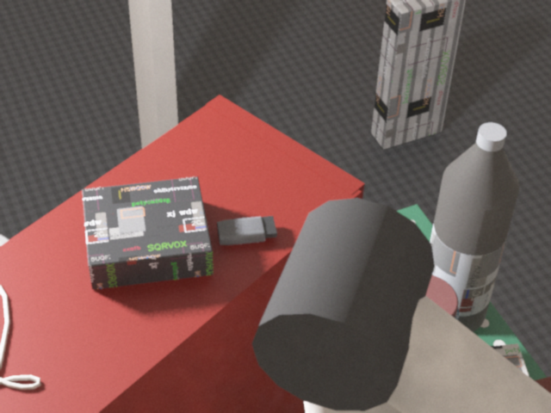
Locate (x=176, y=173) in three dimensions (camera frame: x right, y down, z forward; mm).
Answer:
(-79, -26, 851)

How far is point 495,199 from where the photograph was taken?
1.194m

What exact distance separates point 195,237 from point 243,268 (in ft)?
0.144

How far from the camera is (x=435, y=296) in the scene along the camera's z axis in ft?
3.991

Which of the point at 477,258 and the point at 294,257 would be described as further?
the point at 477,258

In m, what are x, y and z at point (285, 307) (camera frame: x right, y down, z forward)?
(0.005, 0.053, 0.556)

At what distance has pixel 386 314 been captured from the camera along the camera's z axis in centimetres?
55.7

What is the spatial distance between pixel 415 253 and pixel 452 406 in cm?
8.8

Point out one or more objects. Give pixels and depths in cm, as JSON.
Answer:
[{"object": "box", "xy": [146, 232], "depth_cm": 76.9}]

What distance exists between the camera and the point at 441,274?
1.297 metres

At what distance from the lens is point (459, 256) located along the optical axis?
125.9cm

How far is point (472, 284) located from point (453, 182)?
0.494 ft

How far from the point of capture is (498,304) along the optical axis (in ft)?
8.514

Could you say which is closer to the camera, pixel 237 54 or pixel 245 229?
pixel 245 229

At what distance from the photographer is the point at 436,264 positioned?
1.298 metres

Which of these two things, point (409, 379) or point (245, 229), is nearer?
point (409, 379)

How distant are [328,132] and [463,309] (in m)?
1.725

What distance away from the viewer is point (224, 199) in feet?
2.730
